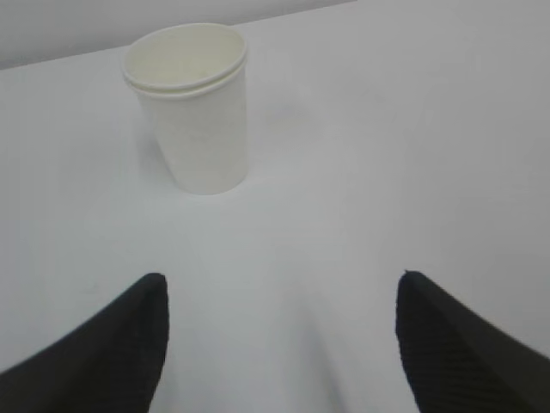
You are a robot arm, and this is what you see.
Q: What margin of depth does the spot at (165,19) have over the spot at (164,77)? In cm, please. Digits only.
A: 21.0
Q: Find the depth of the cup @ (193,107). In cm, please. Digits only.
A: 22.6
Q: What's the z-distance of the spot at (26,100) from the camera? In cm, please. Digits only.
A: 38.4
Q: Find the real distance, not the image one, between the cup @ (193,107) and the spot at (165,19). In cm, please. Digits only.
A: 29.2
Q: Given 20 centimetres, is the spot at (191,168) nearer the camera than that?
A: no
Q: From the camera's point of view, is the spot at (448,275) more than 46 centimetres away?
A: no
Q: How much distance separates the camera from the spot at (266,296)? In cm, please. Digits only.
A: 22.3
